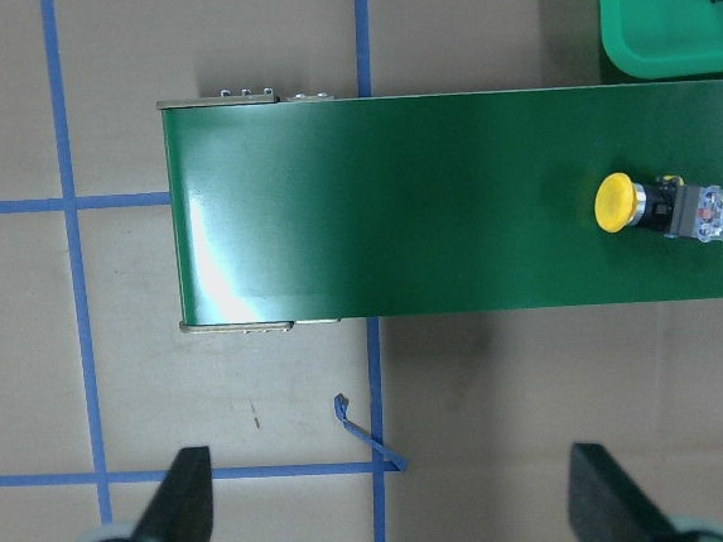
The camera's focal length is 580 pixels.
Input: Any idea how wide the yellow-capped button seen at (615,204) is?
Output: It measures about 2.7 centimetres.
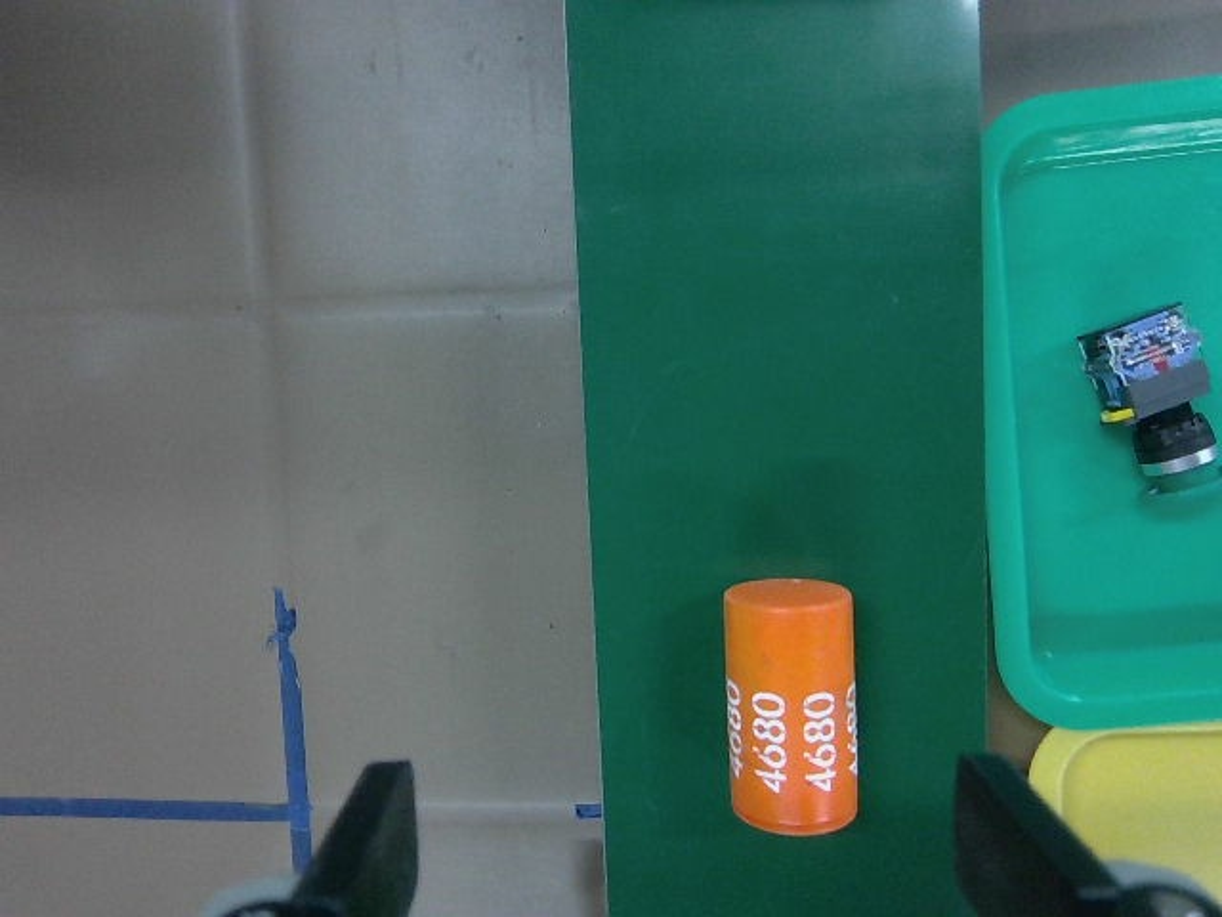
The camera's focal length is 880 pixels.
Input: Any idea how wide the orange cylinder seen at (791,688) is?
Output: It measures about 4.6 centimetres.
